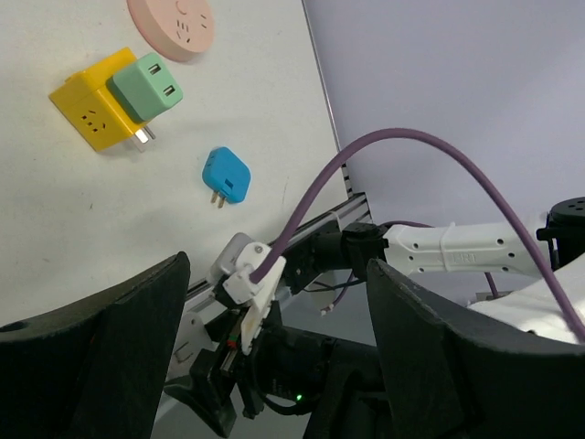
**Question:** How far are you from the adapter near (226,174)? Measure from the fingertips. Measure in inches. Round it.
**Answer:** 13

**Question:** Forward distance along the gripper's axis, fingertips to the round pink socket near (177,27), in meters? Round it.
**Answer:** 0.33

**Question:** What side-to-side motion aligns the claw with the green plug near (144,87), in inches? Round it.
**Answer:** left by 4

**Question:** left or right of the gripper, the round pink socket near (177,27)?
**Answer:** left

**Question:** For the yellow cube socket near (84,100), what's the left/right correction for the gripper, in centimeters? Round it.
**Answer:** left by 16

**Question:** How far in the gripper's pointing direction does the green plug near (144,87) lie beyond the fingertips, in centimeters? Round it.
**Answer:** 17

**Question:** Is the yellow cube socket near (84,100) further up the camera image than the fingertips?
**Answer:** yes

